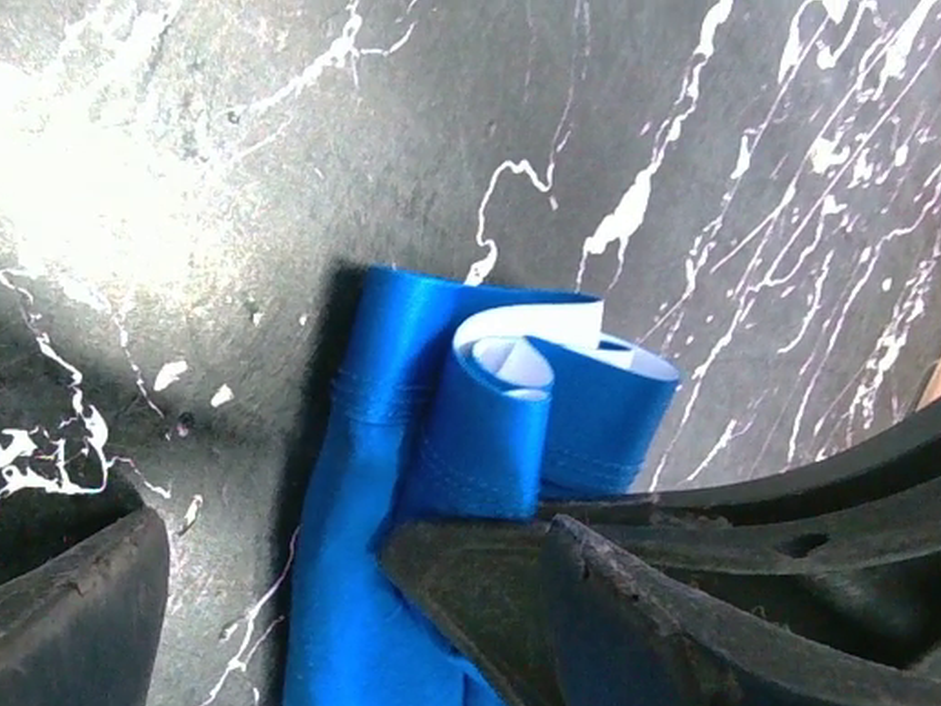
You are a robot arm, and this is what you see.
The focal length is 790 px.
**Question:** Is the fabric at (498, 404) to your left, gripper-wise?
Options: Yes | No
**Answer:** No

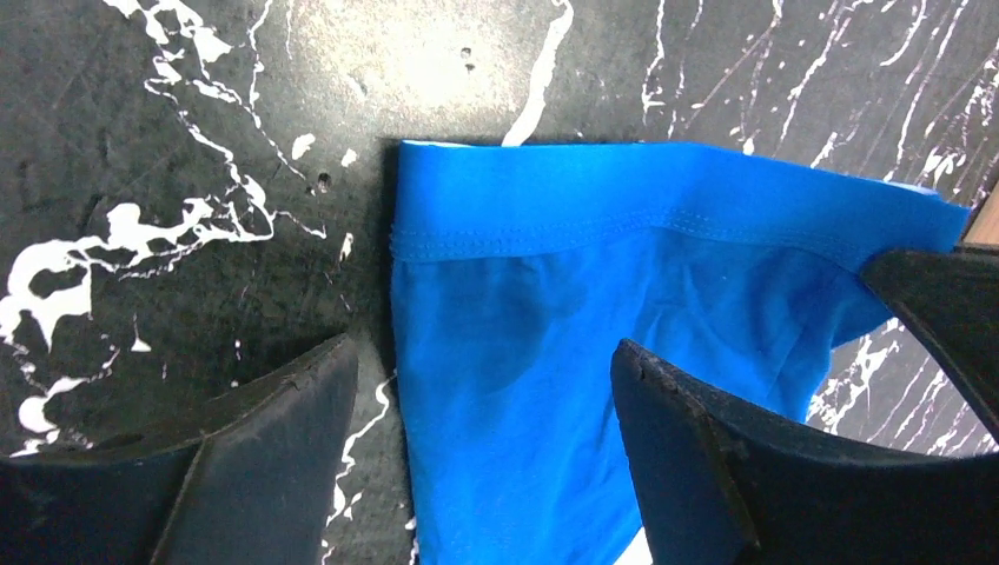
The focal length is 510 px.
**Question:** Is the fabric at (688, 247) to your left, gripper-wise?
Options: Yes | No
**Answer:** No

